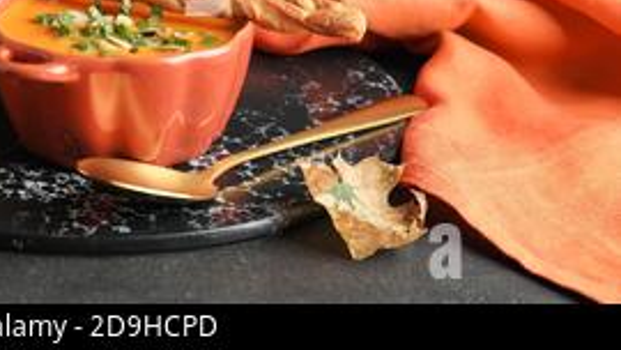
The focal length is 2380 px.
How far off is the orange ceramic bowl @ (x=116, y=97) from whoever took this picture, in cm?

100.4

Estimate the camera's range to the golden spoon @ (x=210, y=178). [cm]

100.9

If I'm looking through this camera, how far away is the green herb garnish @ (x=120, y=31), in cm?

103.1

